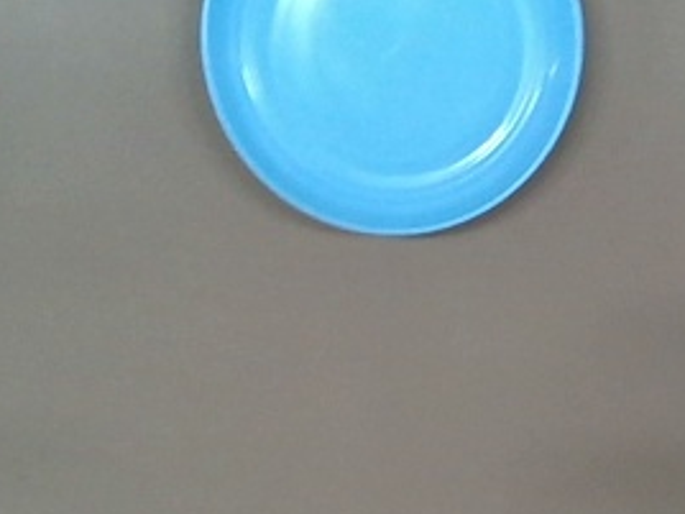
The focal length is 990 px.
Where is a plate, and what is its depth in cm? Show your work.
Position in the image: (392, 6)
Edge pixels: (203, 38), (581, 38)
Apparent size = 581 - 203 = 378 px
True size: about 19.9 cm
Distance = focal length * true size / apparent size = 990 * 19.9 / 378 = 52.1 cm
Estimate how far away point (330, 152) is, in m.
0.55
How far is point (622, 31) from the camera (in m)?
0.54
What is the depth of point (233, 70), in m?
0.53
